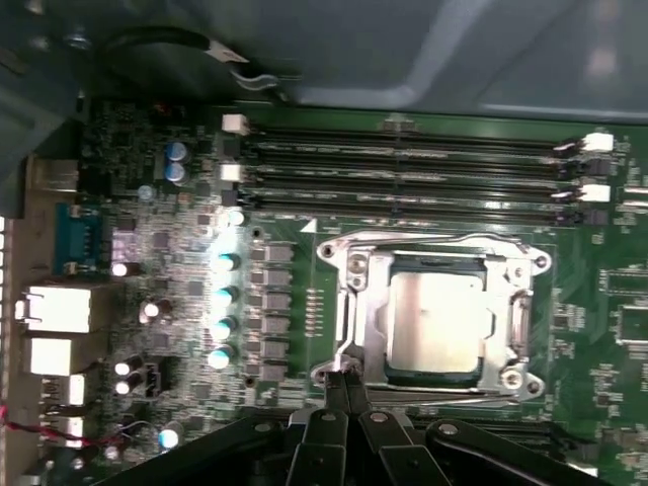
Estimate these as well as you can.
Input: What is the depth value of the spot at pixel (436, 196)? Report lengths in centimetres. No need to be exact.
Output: Approx. 18 cm.
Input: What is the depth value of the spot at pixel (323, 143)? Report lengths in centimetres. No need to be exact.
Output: Approx. 18 cm.
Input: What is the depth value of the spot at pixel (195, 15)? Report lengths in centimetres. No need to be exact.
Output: Approx. 12 cm.
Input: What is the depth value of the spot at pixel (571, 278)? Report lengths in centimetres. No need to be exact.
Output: Approx. 18 cm.
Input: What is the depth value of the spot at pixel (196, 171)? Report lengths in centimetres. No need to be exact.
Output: Approx. 18 cm.
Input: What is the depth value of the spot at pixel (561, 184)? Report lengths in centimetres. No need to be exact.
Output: Approx. 17 cm.
